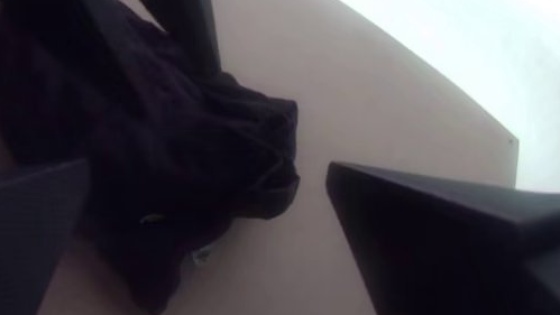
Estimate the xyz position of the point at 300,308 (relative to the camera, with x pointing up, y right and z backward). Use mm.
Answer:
(-131, 21, -315)

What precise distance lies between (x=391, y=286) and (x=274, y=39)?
0.392m

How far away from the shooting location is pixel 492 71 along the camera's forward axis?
0.587 metres

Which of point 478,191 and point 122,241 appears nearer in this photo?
point 478,191

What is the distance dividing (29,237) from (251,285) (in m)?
0.260

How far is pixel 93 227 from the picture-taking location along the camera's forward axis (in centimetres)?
25.4

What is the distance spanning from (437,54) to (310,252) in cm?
45.3

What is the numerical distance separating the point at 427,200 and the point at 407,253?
0.014 metres

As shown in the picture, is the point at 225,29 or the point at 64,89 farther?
the point at 225,29

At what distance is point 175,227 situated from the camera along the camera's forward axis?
0.271 meters

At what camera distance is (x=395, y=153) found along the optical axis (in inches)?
16.71

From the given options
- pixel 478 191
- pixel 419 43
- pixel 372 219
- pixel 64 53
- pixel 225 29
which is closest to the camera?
pixel 478 191

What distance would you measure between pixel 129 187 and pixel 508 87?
0.624m

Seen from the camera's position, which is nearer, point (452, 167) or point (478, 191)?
point (478, 191)

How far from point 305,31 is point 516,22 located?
35.6 centimetres

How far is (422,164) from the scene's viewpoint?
0.431m

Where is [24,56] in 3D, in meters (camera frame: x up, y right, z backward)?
(0.079, -0.220, -0.271)

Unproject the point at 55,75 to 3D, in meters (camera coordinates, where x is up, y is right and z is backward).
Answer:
(0.061, -0.181, -0.270)

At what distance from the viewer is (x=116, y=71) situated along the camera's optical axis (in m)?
0.155

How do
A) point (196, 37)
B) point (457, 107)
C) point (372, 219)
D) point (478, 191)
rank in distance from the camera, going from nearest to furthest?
point (478, 191), point (372, 219), point (196, 37), point (457, 107)

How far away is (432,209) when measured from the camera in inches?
2.71

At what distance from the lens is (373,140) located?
0.420m

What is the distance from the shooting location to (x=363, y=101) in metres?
0.441
